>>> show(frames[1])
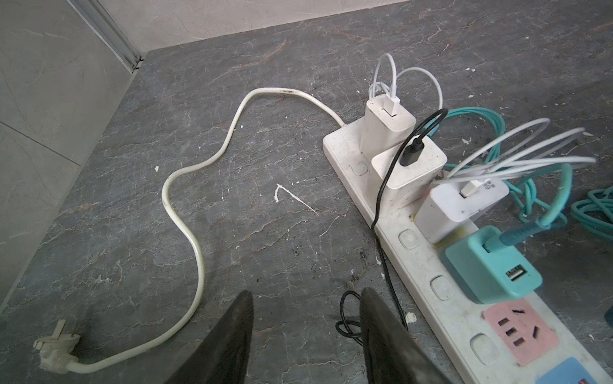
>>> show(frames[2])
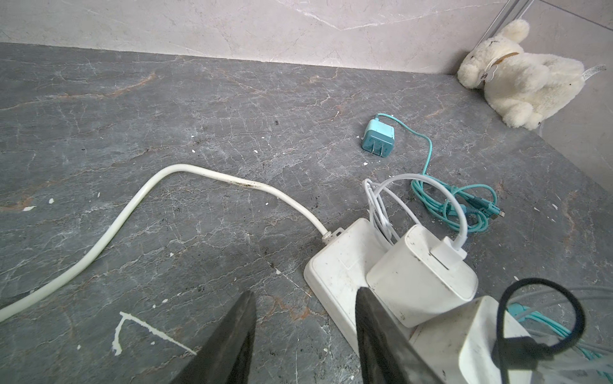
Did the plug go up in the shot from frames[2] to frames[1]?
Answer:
No
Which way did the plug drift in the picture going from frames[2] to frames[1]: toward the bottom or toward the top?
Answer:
Toward the bottom
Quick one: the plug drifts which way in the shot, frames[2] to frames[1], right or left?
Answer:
Right
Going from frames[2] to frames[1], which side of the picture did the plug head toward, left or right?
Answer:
Right
